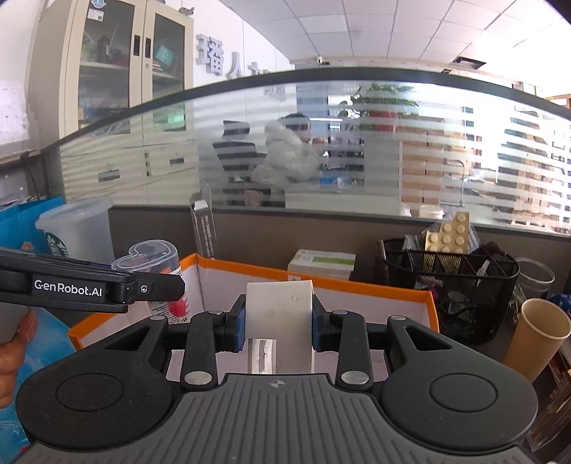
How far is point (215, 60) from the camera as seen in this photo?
80.35 inches

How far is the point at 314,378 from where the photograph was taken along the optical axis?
0.186ft

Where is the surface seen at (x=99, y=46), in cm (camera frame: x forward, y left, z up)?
(66.9, 69.5, 75.2)

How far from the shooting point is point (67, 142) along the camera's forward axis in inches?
22.65

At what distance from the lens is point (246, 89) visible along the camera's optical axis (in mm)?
372

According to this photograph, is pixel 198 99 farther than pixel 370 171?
Yes

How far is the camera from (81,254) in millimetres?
361

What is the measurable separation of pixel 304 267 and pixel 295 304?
0.859 ft

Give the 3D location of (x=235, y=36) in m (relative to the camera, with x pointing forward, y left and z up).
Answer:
(2.303, 0.442, 2.212)

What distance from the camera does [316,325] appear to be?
101mm

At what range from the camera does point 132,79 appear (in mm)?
880

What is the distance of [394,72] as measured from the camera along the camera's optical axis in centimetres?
29.1

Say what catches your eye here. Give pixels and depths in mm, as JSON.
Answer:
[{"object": "white box", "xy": [279, 308], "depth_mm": 115}]

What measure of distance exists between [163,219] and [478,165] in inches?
22.15

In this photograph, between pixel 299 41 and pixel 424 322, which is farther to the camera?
pixel 299 41

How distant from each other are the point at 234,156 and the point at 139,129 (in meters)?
0.24

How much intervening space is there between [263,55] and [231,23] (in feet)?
3.07

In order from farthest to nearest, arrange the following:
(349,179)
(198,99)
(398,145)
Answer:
1. (198,99)
2. (349,179)
3. (398,145)
